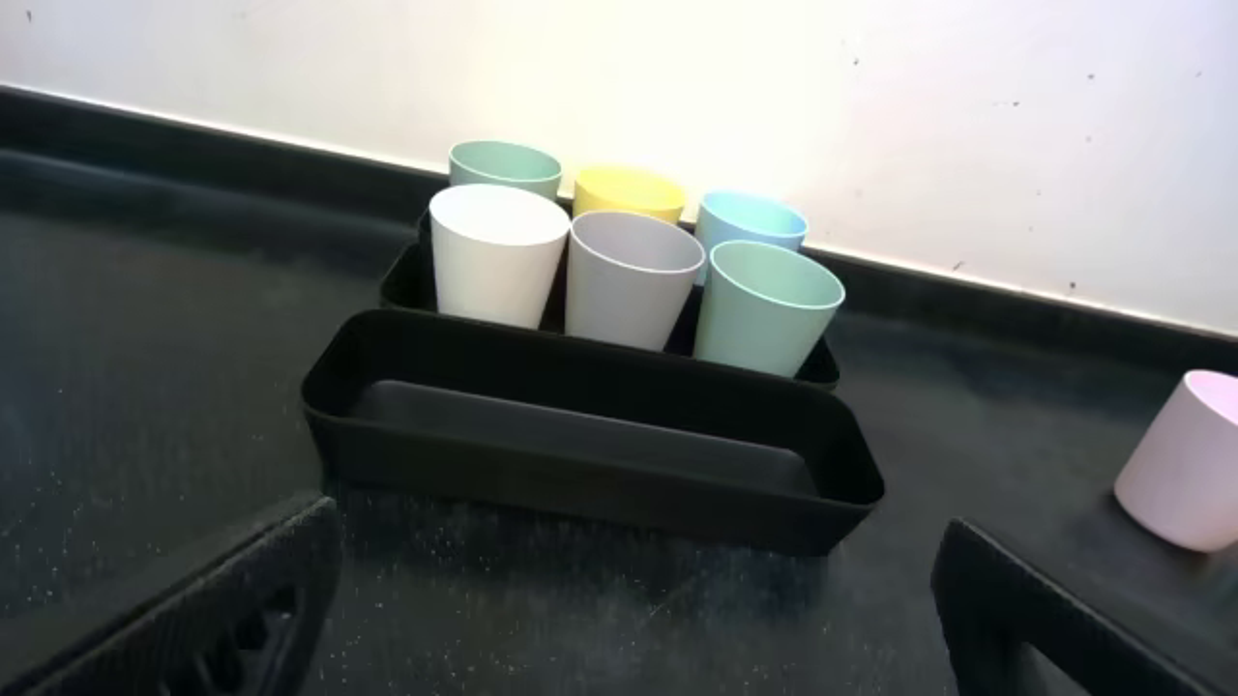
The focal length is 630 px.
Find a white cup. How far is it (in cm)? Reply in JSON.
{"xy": [513, 221], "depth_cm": 37.0}
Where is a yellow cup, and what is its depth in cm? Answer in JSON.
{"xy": [604, 182], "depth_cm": 44.5}
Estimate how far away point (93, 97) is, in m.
0.476
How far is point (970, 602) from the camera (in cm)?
8.1
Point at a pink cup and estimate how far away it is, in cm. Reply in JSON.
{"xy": [1175, 486], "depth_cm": 34.6}
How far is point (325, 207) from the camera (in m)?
0.491
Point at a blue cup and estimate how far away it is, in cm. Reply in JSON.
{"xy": [776, 225], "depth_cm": 43.4}
